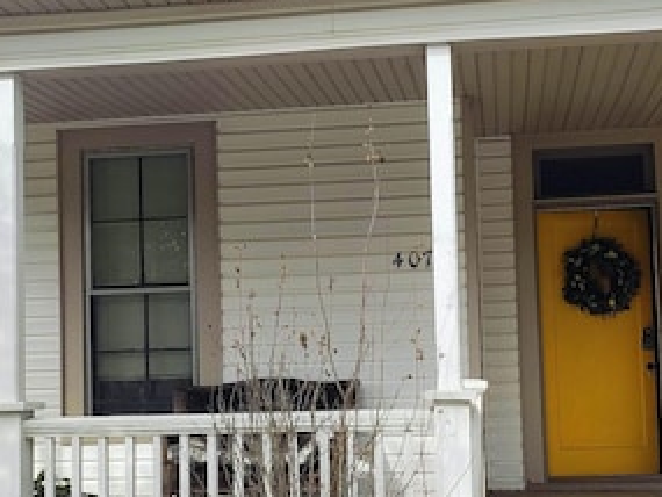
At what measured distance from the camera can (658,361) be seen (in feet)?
23.8

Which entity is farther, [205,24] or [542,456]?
[542,456]

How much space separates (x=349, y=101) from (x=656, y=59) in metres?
2.12

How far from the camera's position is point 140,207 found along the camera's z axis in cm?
731

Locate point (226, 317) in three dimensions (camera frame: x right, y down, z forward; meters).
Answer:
(-0.74, 0.49, 7.02)

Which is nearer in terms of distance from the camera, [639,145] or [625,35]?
[625,35]

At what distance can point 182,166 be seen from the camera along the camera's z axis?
730 centimetres

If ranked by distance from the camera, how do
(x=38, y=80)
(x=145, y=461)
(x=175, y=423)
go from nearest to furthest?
(x=175, y=423)
(x=38, y=80)
(x=145, y=461)

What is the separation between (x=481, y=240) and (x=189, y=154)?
7.40ft

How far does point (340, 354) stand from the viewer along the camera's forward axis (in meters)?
6.73

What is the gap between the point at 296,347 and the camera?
691cm

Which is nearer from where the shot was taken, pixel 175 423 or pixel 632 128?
pixel 175 423

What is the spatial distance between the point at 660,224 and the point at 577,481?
203cm

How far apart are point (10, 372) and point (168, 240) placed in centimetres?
249

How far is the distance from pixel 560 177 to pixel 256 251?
7.98 feet

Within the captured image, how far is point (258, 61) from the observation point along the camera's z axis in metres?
5.21

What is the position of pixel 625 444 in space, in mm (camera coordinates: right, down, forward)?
(2220, 1476, 7261)

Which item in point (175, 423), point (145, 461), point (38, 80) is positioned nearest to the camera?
point (175, 423)

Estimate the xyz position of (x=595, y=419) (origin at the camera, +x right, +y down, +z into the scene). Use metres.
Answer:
(2.00, 1.29, 7.31)

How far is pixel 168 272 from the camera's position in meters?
7.21

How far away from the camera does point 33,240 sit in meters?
7.23

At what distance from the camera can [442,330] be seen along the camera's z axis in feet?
15.1

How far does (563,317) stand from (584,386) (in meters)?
0.55
